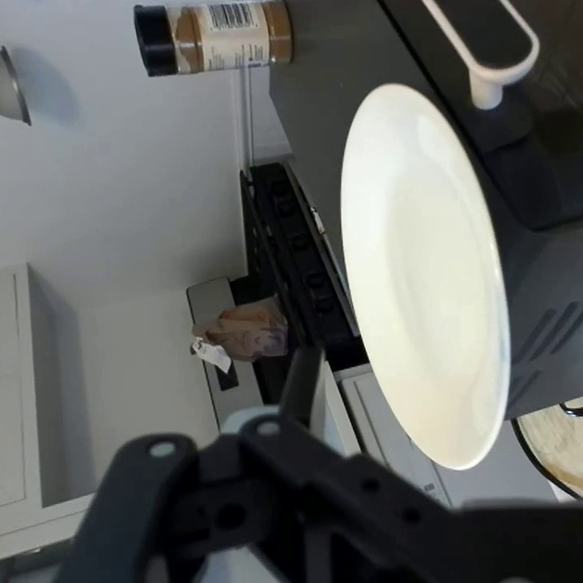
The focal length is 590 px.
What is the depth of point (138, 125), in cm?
175.1
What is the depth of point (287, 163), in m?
1.992
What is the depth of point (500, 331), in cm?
21.1
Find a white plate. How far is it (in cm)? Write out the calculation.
Location: (419, 240)
Endpoints: (388, 85), (462, 468)
Size in the image = √((462 - 388)² + (468 - 85)²) = 390 px
Actual size ≈ 17.1 cm
Depth = focal length × actual size / size in the image = 590 × 17.1 / 390 = 25.9 cm
